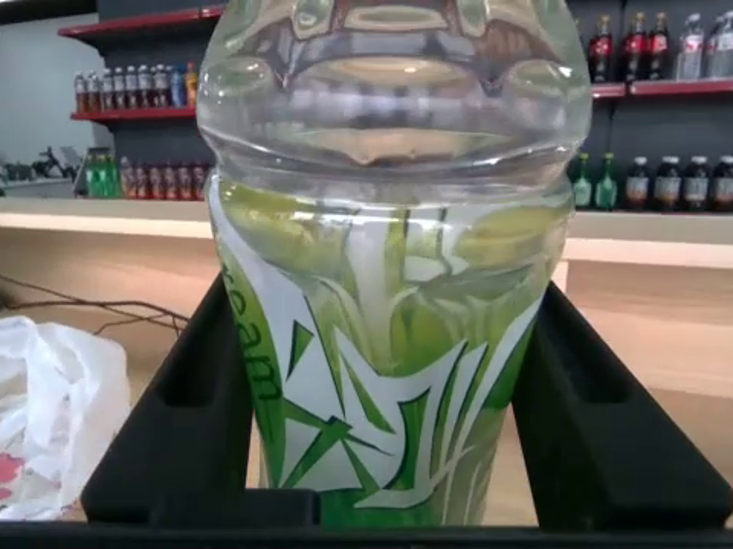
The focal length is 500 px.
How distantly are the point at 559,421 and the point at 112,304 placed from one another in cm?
74.3

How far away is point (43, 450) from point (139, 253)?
327mm

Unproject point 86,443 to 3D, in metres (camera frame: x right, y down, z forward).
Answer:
(-0.197, 0.119, 0.341)

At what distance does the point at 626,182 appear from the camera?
1697 mm

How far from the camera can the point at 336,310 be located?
0.254 ft

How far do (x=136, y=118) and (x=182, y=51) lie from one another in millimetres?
402

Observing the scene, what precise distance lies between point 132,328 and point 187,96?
147.4 centimetres

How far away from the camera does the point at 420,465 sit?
9.1 cm

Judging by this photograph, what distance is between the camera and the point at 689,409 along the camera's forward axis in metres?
0.466

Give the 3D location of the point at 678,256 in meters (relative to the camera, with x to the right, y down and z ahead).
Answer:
(0.228, -0.013, 0.377)

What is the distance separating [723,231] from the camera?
15.62 inches

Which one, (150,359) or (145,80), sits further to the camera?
(145,80)

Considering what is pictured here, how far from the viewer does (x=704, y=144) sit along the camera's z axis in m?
1.674

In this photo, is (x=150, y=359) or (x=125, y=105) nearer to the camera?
(x=150, y=359)

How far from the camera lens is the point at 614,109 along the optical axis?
5.599ft

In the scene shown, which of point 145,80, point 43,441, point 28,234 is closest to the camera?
point 43,441

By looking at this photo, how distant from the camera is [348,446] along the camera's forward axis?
0.287ft

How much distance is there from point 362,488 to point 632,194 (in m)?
1.839

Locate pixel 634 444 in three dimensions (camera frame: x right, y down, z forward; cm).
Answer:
(3.8, 2.5, 7.4)

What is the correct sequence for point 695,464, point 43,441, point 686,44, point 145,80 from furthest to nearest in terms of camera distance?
point 145,80, point 686,44, point 43,441, point 695,464

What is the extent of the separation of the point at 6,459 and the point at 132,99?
5.985ft

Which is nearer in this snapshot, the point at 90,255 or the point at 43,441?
the point at 43,441

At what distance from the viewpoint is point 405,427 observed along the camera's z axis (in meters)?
0.086
